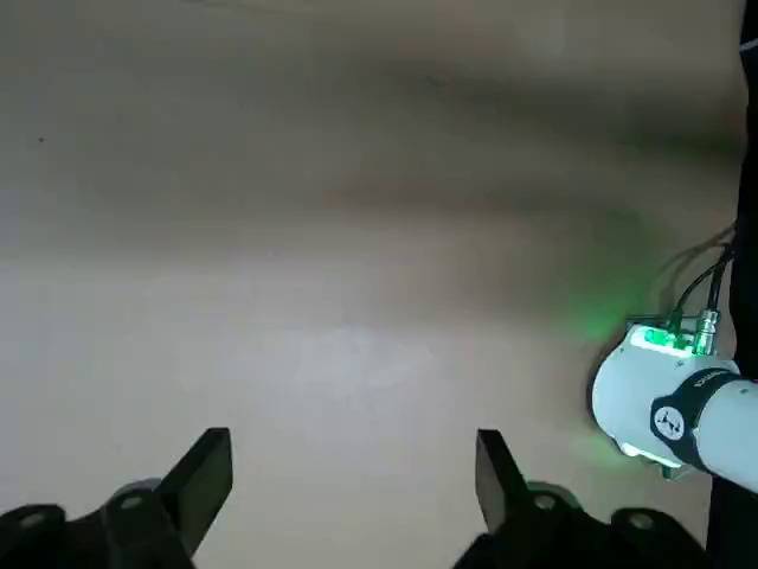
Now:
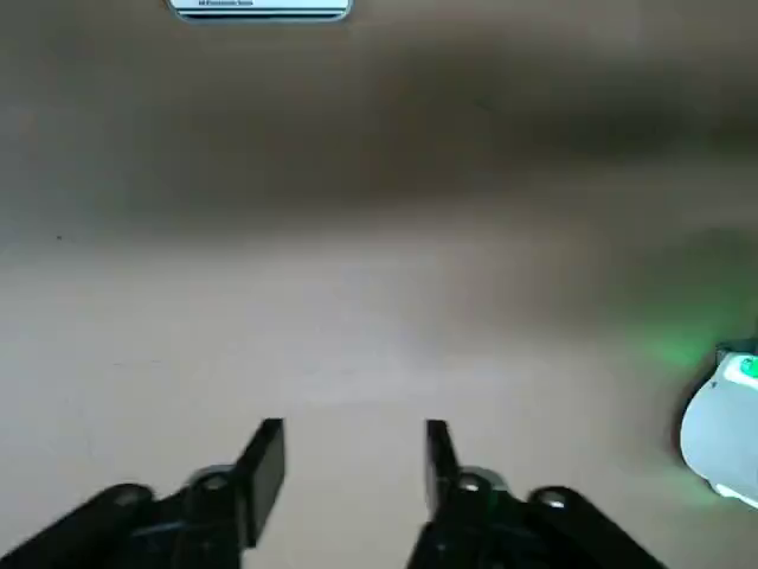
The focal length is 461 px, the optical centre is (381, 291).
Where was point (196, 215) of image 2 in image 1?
[171, 141]
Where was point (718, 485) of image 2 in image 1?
[624, 444]
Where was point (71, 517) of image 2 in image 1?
on the gripper
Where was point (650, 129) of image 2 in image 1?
[571, 122]
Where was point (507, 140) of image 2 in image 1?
[449, 114]
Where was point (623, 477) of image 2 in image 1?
[542, 432]
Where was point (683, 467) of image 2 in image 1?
[595, 426]
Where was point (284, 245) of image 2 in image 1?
[248, 179]
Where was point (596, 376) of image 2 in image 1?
[520, 333]
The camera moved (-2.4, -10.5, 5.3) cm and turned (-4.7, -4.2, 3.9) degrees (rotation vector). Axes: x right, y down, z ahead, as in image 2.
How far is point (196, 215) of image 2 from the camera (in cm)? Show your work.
Same point in image 1: (171, 141)
Lens distortion: small
With the camera's turn undone = (171, 141) rotated by (4.7, 4.2, -3.9) degrees = (194, 117)
Shift in y = 117 - 215 = -98 px
Pixels from centre = 117 - 291 = -174 px
Depth = (focal length * move down - pixels from centre * move ahead) / shift = (461 * (-10.5) - (-174) * 5.3) / (-98) = (-4840.5 - (-922.2)) / (-98) = -3918.3 / (-98) = 40.0 cm
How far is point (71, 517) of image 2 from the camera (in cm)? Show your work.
Same point in image 1: it moves with the camera, so can't triangulate
Depth by eye ≈ 9.5 cm
